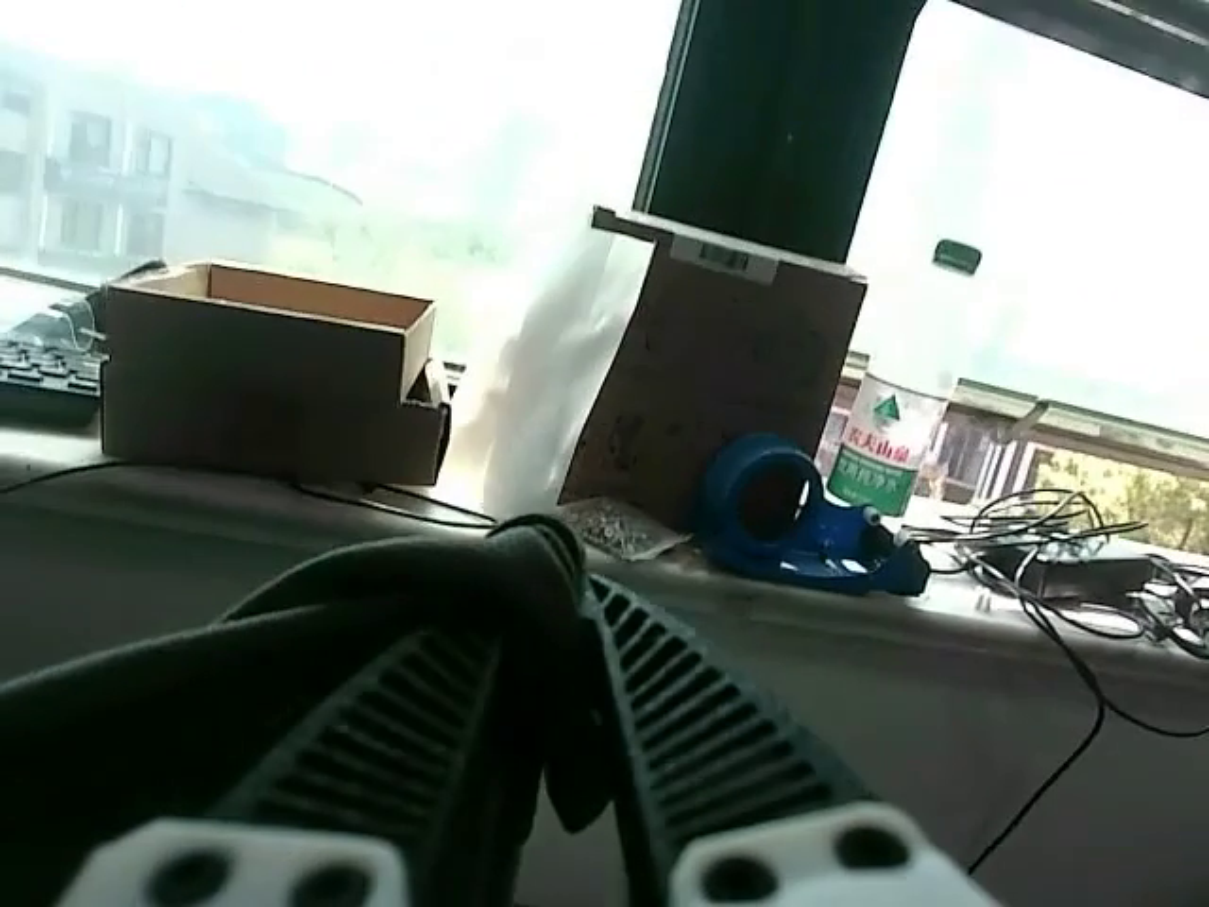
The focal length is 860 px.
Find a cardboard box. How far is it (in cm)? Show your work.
Pixel: (732, 350)
Edge pixels: (662, 520), (733, 238)
Size in pixels = sqrt((733 - 662)^2 + (520 - 238)^2) = 291 px
Actual size ≈ 20.4 cm
Distance = focal length * actual size / size in pixels = 860 * 20.4 / 291 = 60.3 cm
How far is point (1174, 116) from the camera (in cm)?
93.2
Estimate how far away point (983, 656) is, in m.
0.651
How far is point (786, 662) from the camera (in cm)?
62.1
